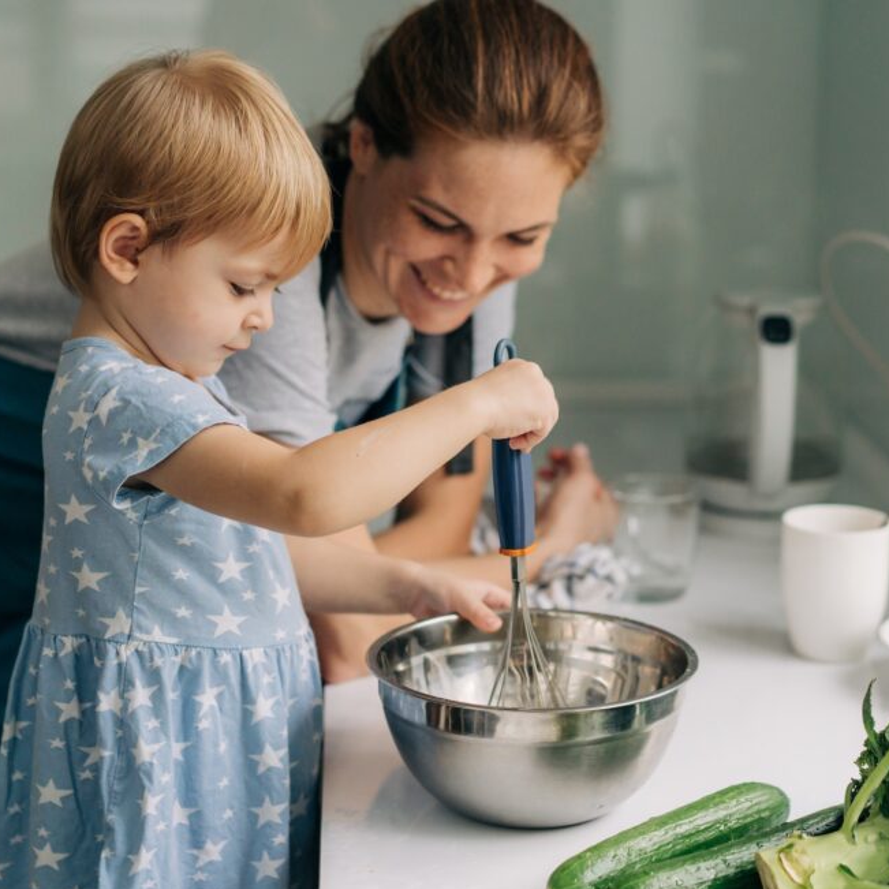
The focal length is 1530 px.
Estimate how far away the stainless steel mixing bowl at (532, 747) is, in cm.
95.9
